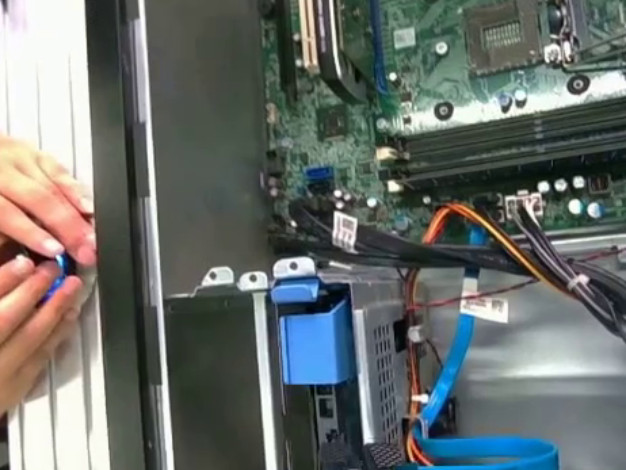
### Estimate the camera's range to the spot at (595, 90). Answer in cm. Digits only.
29.8

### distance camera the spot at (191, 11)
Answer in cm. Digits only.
28.3

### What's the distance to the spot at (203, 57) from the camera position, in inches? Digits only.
11.6

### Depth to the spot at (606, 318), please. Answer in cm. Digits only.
23.5

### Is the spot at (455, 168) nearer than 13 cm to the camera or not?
No.

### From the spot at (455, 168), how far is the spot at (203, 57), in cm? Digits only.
15.5

